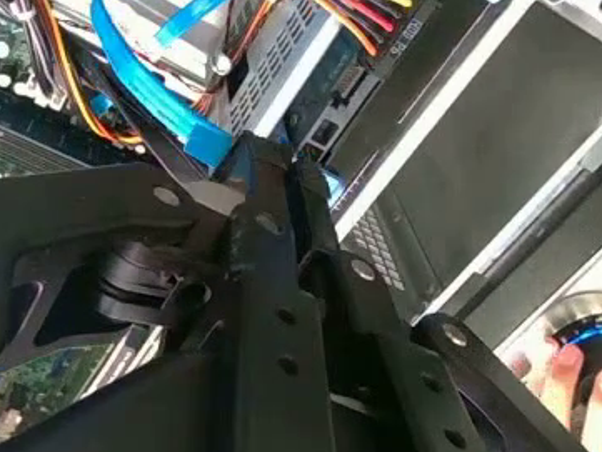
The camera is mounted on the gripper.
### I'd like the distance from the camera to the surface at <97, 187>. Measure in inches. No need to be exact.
4 inches

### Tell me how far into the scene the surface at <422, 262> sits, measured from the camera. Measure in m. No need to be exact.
0.28 meters

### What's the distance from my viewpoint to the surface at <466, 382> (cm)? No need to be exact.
11 centimeters

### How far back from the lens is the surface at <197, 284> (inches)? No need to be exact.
4 inches

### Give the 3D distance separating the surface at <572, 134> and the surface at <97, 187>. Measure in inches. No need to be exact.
7 inches

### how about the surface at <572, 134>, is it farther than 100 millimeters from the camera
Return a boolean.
True

